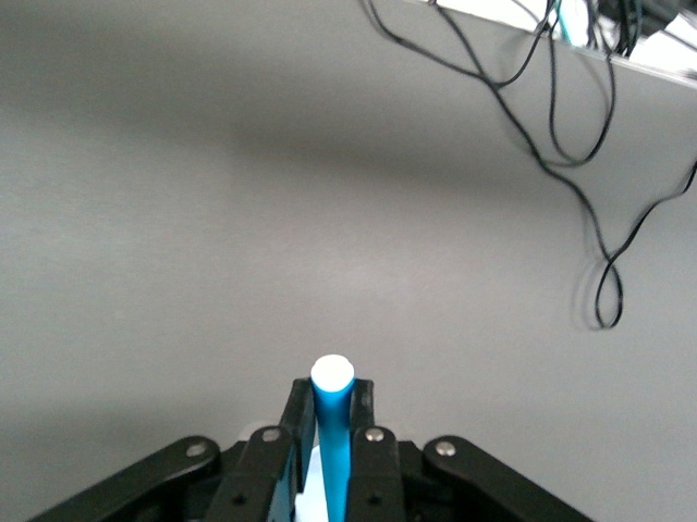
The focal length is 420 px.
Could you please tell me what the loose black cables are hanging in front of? A plain grey surface
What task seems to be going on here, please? Gripping a blue, white-ended object
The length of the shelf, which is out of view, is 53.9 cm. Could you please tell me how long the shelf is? The shelf is 53.9 cm long.
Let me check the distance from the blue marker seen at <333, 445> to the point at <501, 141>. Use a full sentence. Going straight from the blue marker seen at <333, 445> to the point at <501, 141> covers 37.9 cm.
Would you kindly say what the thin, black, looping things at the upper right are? Cables
